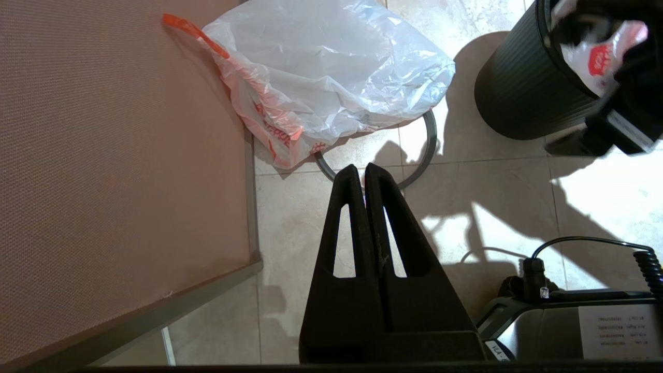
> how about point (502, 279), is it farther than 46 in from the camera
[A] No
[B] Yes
A
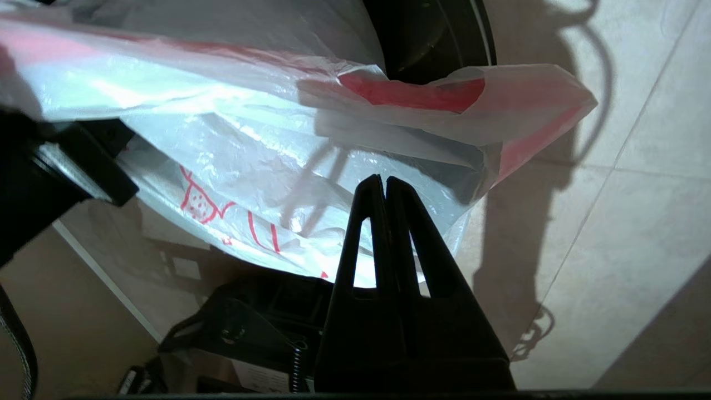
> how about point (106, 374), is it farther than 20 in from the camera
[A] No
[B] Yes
B
